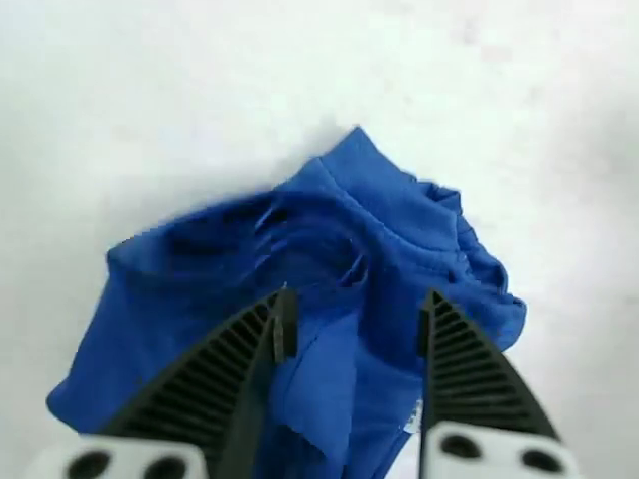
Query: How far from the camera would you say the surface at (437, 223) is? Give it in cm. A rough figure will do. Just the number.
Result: 16
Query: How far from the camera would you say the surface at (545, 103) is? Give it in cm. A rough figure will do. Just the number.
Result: 17
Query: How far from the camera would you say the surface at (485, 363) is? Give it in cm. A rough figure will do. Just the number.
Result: 10
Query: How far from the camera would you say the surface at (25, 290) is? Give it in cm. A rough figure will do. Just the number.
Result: 20
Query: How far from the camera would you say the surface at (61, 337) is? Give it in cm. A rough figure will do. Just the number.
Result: 21
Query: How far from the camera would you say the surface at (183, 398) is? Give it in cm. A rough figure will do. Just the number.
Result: 9
